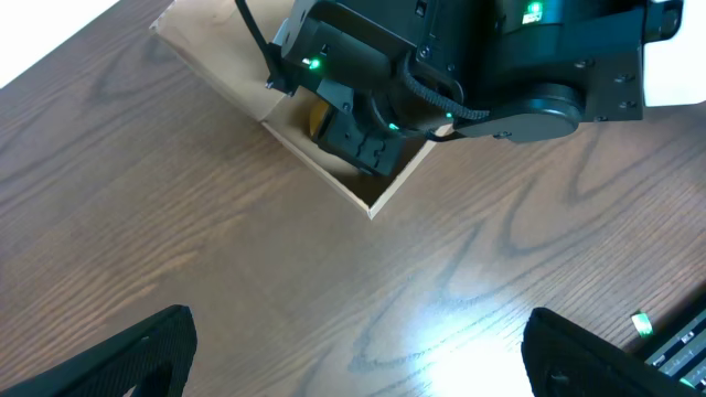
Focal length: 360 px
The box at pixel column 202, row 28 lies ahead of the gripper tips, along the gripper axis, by 34 cm.
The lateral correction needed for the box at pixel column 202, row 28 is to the left.
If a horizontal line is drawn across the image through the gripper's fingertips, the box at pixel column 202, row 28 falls above it.
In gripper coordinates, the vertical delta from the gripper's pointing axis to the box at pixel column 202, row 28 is 7 cm up.
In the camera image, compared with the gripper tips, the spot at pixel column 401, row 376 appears lower.
